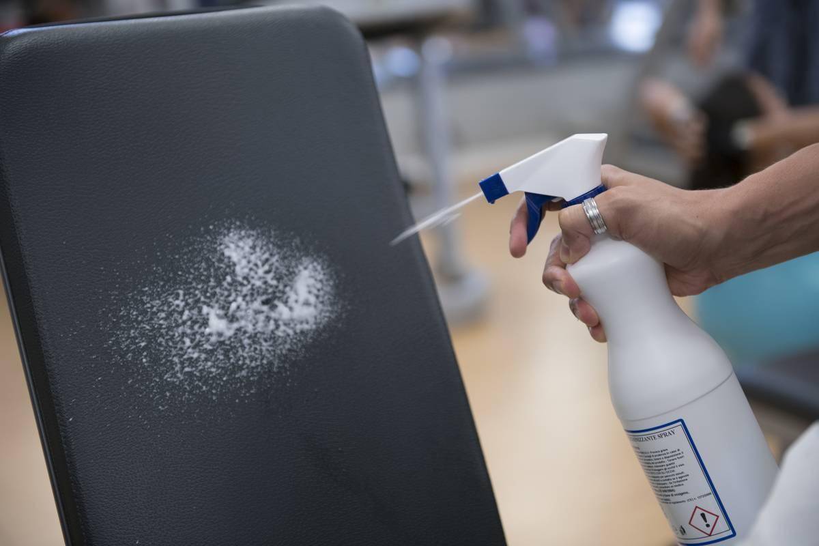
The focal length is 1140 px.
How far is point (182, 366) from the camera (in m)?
0.847
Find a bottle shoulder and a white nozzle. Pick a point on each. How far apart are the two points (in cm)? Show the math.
Bottle shoulder: pixel (664, 372), depth ≈ 82.5 cm
White nozzle: pixel (557, 168), depth ≈ 84.8 cm
Offset in the image plane ≈ 16.7 cm
Depth offset = 84.8 − 82.5 = 2.3 cm
Distance = √(offset in the image plane² + depth offset²) = √(16.7² + 2.3²) = 16.9 cm
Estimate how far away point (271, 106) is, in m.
0.904
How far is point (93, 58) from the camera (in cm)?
84.6
